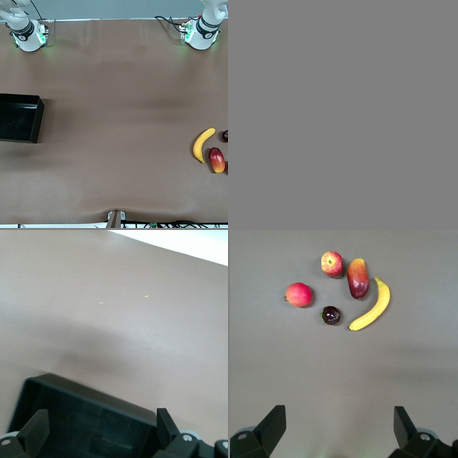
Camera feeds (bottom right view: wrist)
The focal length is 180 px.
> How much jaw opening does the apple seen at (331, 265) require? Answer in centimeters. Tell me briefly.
In reality, the apple seen at (331, 265) is 6.5 cm wide.
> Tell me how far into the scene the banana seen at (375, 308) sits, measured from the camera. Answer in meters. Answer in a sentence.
The estimated depth of the banana seen at (375, 308) from the camera is 0.580 m.
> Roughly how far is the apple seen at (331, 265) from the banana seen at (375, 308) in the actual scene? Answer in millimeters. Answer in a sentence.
The Euclidean distance from the apple seen at (331, 265) to the banana seen at (375, 308) measures 183 mm.
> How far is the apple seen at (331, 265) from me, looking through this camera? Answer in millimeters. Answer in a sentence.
From where the picture was taken, the apple seen at (331, 265) is about 545 mm away.
